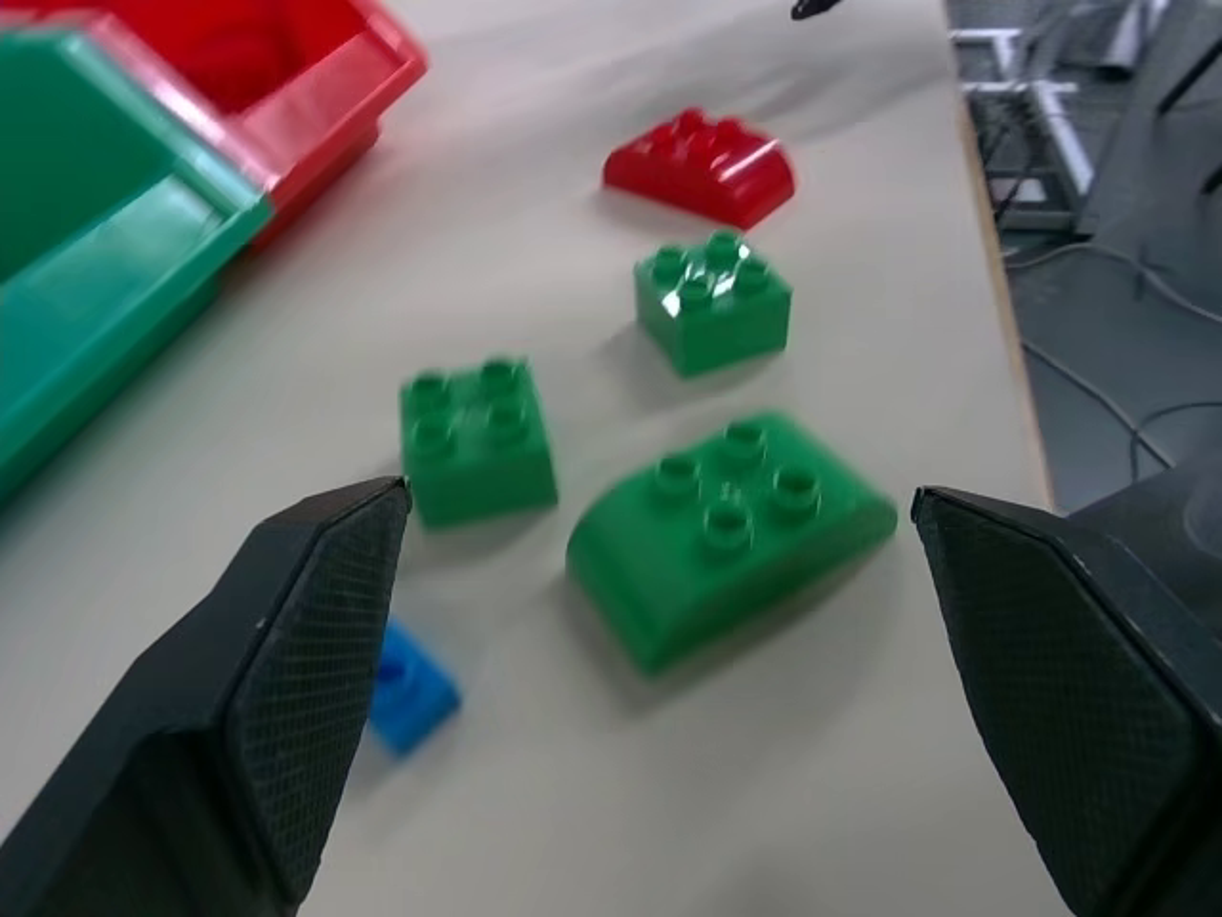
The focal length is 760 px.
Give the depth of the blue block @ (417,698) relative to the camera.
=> Around 131 mm.
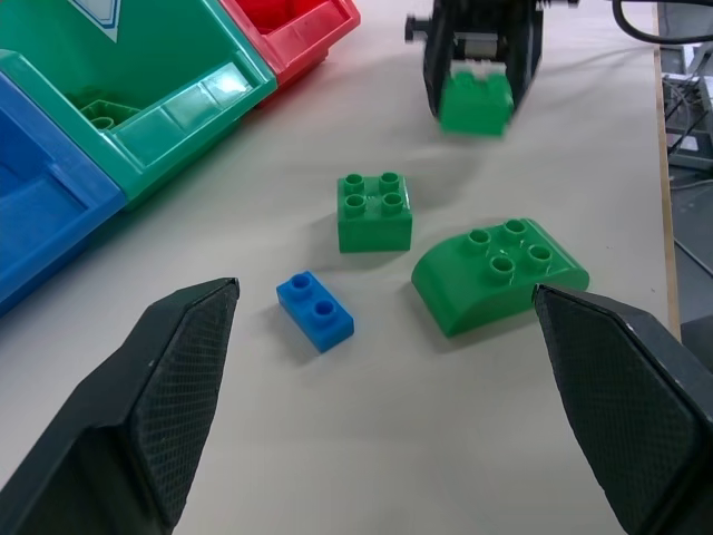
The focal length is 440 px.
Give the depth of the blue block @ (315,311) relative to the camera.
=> Around 157 mm.
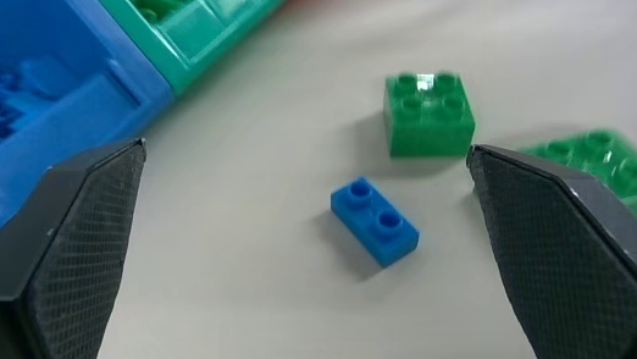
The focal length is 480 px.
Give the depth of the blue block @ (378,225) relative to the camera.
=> Around 162 mm.
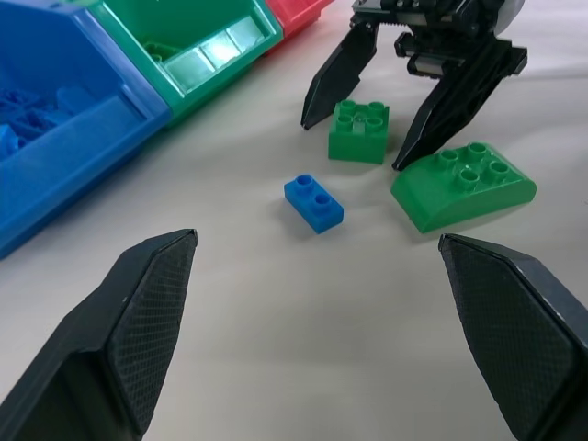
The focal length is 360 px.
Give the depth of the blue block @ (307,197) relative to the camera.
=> Around 179 mm.
